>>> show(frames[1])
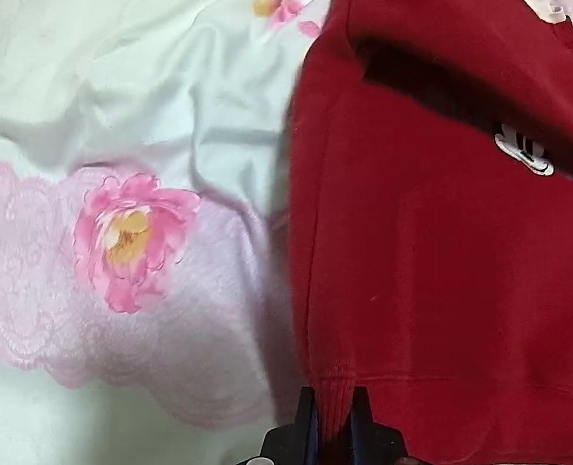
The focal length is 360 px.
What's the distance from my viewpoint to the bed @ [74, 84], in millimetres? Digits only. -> 176
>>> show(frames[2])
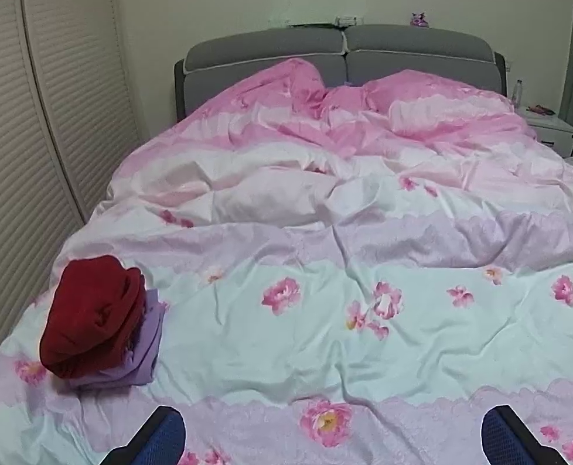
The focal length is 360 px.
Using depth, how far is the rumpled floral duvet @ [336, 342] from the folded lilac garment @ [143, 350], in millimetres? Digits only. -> 316
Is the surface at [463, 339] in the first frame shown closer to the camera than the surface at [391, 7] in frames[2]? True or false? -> True
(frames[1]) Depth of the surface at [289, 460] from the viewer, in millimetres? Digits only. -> 71
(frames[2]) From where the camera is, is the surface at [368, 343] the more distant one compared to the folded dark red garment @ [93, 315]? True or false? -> True
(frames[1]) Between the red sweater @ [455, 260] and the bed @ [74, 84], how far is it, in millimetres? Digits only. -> 245
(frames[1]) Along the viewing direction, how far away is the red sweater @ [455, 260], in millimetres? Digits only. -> 181
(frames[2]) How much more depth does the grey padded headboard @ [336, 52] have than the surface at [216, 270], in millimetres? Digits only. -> 1146
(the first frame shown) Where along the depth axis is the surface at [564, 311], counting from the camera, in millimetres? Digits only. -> 188
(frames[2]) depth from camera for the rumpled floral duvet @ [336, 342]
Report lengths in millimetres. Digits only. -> 525
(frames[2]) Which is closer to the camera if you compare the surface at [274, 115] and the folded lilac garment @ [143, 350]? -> folded lilac garment @ [143, 350]
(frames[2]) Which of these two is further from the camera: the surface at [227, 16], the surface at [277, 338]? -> surface at [227, 16]
